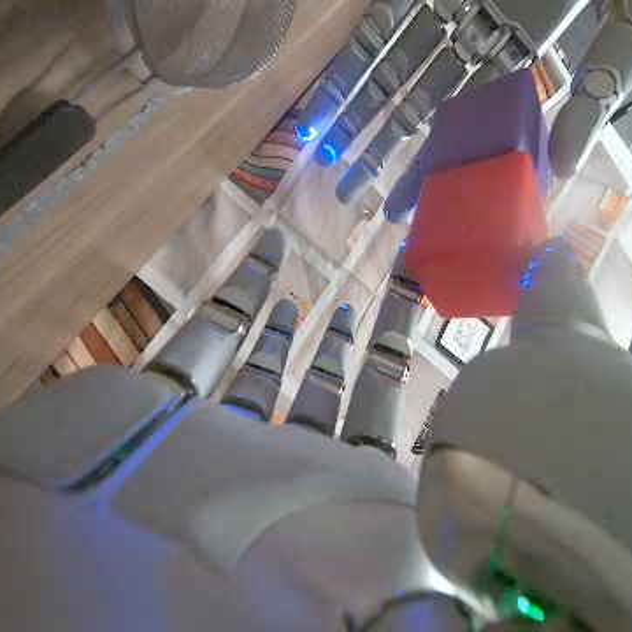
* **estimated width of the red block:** 45 mm
